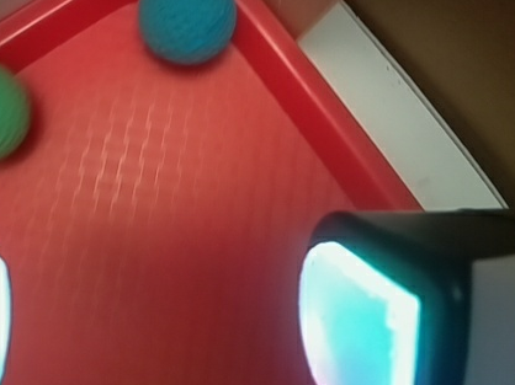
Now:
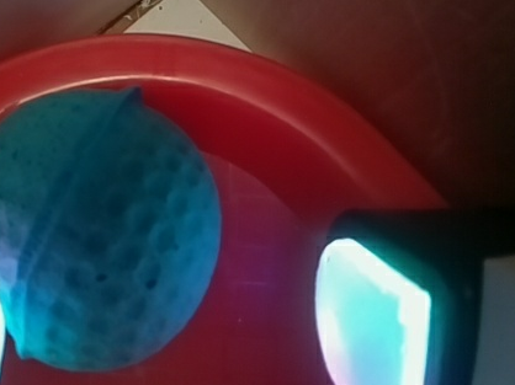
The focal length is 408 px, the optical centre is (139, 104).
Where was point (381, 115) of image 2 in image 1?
out of view
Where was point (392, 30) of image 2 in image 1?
out of view
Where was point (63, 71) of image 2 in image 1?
out of view
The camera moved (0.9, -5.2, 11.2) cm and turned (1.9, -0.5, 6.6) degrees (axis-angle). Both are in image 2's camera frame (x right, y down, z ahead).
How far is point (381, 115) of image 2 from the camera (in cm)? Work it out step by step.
In image 1: out of view, so can't triangulate
Estimated depth ≈ 6.8 cm
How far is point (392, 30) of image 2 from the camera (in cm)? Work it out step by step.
In image 1: out of view, so can't triangulate
Estimated depth ≈ 5.3 cm
